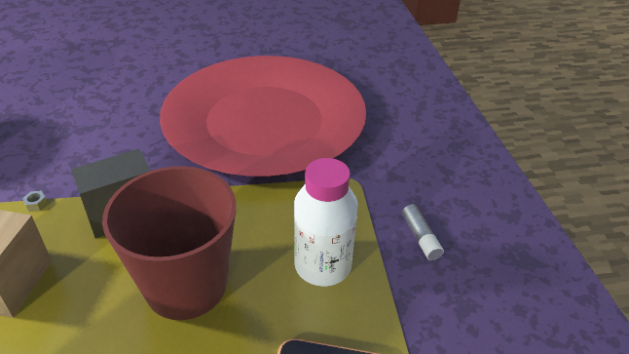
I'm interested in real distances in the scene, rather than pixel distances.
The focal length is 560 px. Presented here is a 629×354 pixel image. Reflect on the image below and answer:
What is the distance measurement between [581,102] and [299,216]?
1.557m

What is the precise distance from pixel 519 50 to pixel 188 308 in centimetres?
180.4

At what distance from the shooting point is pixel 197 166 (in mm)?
523

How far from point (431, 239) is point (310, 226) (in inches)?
4.48

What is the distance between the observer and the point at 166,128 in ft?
1.754

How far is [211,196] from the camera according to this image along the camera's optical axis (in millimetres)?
400

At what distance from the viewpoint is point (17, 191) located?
1.615 feet

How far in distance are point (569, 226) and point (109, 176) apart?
1.158 meters

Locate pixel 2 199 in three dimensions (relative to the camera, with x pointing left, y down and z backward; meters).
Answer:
(0.273, 0.020, -0.485)

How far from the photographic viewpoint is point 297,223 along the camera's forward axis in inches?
15.53

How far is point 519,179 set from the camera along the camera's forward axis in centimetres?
51.8

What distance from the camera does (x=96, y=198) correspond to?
429 millimetres

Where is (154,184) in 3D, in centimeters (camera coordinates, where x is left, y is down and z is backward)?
(11.4, 0.6, -39.6)

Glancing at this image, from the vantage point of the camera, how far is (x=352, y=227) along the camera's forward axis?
1.297ft

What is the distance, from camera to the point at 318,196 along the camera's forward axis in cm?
37.2

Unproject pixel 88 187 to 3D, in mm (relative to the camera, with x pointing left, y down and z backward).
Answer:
(173, 8, -424)

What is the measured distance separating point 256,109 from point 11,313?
29.5 centimetres
